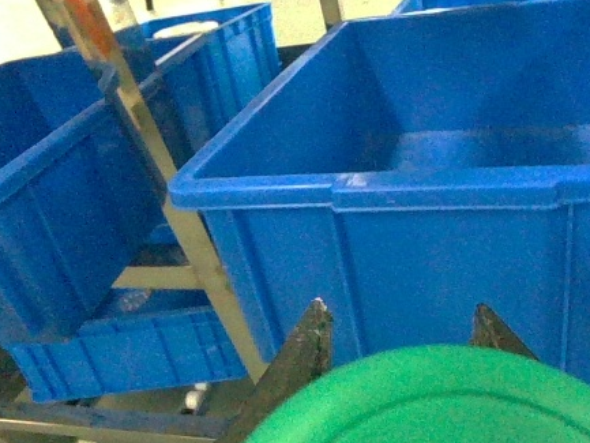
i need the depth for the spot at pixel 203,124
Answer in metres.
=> 0.829 metres
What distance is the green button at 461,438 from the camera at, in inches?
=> 2.7 inches
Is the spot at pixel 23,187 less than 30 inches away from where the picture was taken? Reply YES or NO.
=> YES
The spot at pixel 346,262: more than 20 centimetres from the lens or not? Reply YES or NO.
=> YES
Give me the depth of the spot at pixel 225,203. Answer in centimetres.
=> 34.2 centimetres
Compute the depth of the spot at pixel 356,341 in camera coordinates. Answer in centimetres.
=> 38.5 centimetres
